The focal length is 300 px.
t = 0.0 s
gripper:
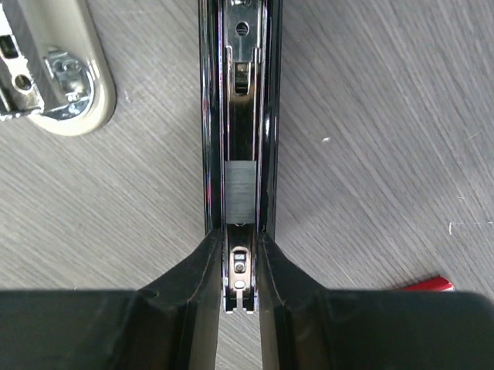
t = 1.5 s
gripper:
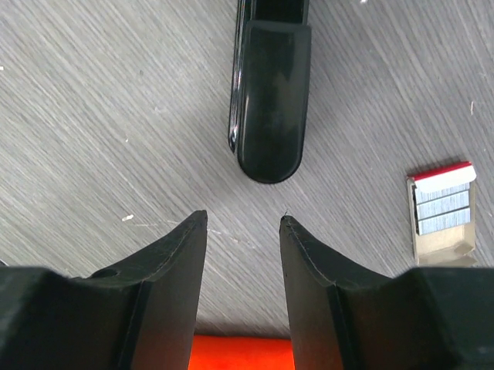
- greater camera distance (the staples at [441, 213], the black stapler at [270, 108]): the staples
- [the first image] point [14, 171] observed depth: 14.0 cm
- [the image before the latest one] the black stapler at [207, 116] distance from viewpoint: 11.8 cm
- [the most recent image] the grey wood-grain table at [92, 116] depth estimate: 18.0 cm
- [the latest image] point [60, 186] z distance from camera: 19.5 cm
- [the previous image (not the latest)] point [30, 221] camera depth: 15.2 cm
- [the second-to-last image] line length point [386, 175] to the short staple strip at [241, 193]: 8.0 cm
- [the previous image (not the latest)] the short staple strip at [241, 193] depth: 12.7 cm
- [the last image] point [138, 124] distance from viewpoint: 18.3 cm
